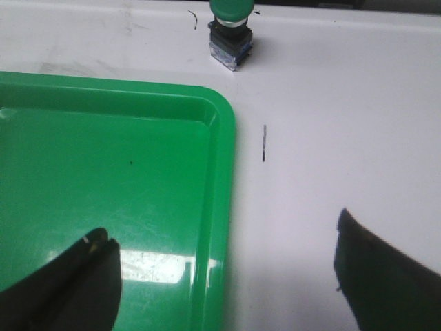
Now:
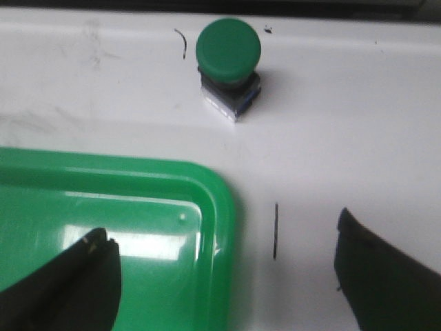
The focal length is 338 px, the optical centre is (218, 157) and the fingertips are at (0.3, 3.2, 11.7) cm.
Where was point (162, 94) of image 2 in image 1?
[178, 53]
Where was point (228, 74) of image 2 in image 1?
[232, 17]
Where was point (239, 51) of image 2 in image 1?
[239, 3]
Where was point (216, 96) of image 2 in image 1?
[220, 46]
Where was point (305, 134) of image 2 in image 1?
[286, 80]
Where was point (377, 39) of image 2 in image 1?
[336, 19]
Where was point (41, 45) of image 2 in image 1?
[87, 18]
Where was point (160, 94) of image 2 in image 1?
[177, 53]
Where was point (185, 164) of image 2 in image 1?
[198, 87]
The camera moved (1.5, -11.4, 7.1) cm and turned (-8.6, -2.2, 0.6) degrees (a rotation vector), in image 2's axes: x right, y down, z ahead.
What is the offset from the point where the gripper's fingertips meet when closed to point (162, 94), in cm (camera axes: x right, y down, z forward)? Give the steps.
In image 1: (178, 53)
Lens distortion: small
Without the rotation = (178, 53) rotated by (8.6, 2.2, -0.6) degrees = (188, -5)
Parallax in y = -5 - 94 = -99 px
Pixels from centre = -5 - 157 = -162 px
Depth = (focal length * move down - pixels from centre * move ahead) / parallax = (338 * (-11.4) - (-162) * 7.1) / (-99) = (-3853.2 - (-1150.2)) / (-99) = -2703 / (-99) = 27.3 cm
Right of the camera = (x - centre x) * depth / focal length = (162 - 218) * 27.3 / 338 = -4.5 cm
Down from the camera = (y - centre y) * depth / focal length = (94 - 157) * 27.3 / 338 = -5.1 cm
Offset = (right, down, depth) - fingertips = (-4.5, -5.1, 27.3) - (0.3, 3.2, 11.7) = (-4.8, -8.3, 15.6) cm
Would closing now pinch that exact spot? no
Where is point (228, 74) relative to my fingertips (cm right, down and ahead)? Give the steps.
In image 1: (232, 17)
Lens distortion: small
Without the rotation = (232, 17) rotated by (8.6, 2.2, -0.6) degrees = (245, -48)
Parallax in y = -48 - 74 = -122 px
Pixels from centre = -48 - 157 = -205 px
Depth = (focal length * move down - pixels from centre * move ahead) / parallax = (338 * (-11.4) - (-205) * 7.1) / (-122) = (-3853.2 - (-1455.5)) / (-122) = -2397.7 / (-122) = 19.7 cm
Right of the camera = (x - centre x) * depth / focal length = (228 - 218) * 19.7 / 338 = 0.6 cm
Down from the camera = (y - centre y) * depth / focal length = (74 - 157) * 19.7 / 338 = -4.8 cm
Offset = (right, down, depth) - fingertips = (0.6, -4.8, 19.7) - (0.3, 3.2, 11.7) = (0.3, -8.0, 8.0) cm
Would closing now pinch that exact spot? no
